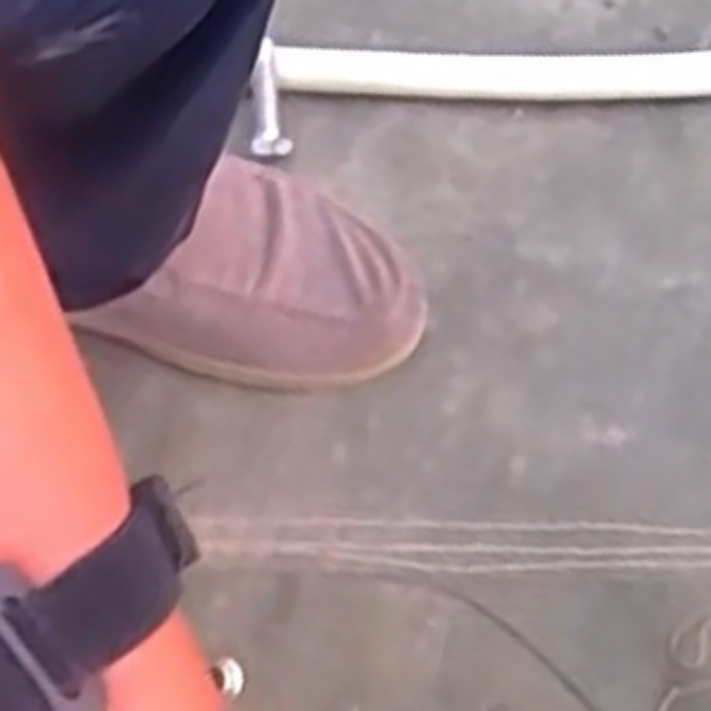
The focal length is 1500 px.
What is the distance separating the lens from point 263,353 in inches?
26.50

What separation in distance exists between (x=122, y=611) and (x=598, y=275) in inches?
16.79

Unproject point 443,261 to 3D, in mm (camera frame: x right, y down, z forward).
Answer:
(41, -44, 698)

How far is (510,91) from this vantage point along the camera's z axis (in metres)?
0.727

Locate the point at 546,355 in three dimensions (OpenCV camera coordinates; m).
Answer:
(0.087, 0.000, 0.683)

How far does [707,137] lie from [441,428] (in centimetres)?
19.5

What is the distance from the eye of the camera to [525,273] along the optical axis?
698 mm

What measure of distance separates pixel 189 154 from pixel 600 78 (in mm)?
304

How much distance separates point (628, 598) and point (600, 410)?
0.276 ft

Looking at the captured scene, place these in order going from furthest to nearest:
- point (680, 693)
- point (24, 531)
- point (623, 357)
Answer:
point (623, 357), point (680, 693), point (24, 531)

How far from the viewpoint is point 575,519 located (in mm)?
648

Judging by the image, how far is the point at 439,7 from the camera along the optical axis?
29.64 inches

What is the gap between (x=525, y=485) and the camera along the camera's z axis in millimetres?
659

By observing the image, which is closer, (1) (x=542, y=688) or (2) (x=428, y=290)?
(1) (x=542, y=688)

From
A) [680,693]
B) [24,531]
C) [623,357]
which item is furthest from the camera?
[623,357]

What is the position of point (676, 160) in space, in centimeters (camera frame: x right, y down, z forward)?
(15.5, -9.4, 71.6)

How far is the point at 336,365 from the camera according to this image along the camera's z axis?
0.675m

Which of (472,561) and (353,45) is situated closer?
(472,561)

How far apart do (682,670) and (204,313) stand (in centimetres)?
24.9

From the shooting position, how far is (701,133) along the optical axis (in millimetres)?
715

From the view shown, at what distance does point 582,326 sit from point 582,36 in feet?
0.504

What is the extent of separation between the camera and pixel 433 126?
2.402 ft
